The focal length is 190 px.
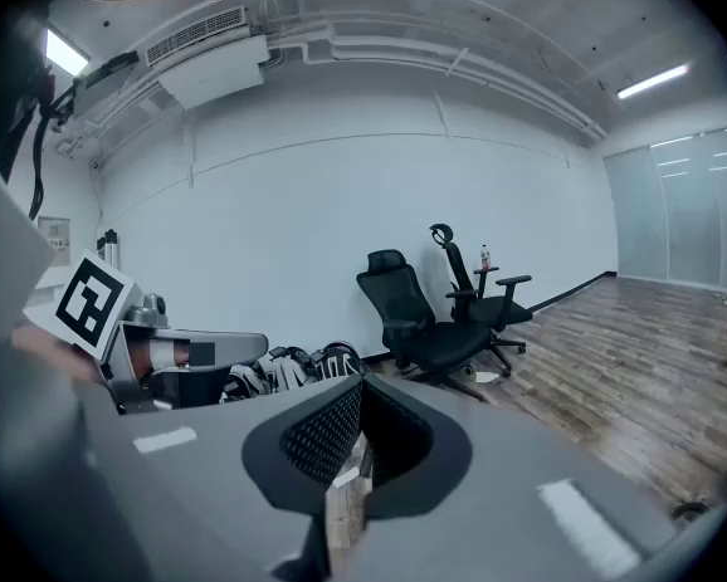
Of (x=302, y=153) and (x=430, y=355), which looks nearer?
(x=430, y=355)

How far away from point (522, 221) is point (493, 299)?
3.905ft

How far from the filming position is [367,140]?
150.5 centimetres

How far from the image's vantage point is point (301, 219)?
153.9 centimetres

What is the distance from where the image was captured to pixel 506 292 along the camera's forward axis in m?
1.103

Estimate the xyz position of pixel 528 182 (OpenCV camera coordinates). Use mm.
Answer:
(2089, -1354, 1744)

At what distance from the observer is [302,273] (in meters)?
1.595

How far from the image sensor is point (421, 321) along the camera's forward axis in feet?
4.694

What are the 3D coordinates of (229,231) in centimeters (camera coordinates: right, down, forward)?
(-119.9, -51.9, 147.0)

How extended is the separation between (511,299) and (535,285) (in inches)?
56.01

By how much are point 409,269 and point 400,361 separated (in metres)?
0.816

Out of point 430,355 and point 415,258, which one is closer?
point 430,355

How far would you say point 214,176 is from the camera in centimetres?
137.6

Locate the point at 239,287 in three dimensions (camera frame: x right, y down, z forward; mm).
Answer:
(-1102, -27, 1538)

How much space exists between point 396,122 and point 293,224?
1444 millimetres

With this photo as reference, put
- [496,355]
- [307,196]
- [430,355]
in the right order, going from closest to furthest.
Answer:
1. [430,355]
2. [496,355]
3. [307,196]

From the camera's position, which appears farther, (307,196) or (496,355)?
(307,196)

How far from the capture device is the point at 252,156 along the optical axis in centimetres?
139.8

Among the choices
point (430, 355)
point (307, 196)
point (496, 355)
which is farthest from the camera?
point (307, 196)

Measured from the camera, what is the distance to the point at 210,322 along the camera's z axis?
1535 millimetres

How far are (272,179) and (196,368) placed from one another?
1835 millimetres

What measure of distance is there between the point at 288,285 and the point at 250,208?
0.779 m

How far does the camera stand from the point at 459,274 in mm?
1236
